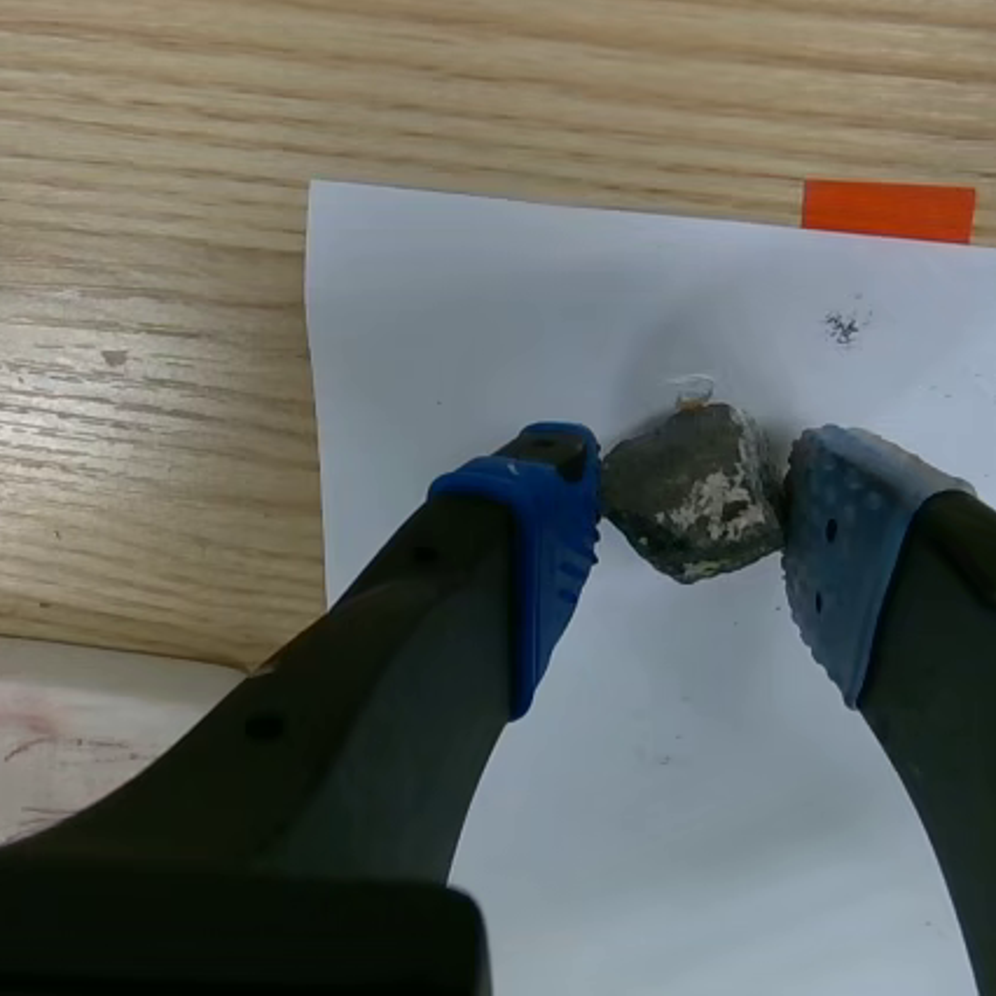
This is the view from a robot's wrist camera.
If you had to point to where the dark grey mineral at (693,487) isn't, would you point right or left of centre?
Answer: left
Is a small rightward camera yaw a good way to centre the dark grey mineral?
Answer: yes
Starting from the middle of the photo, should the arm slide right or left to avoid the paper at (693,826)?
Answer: left
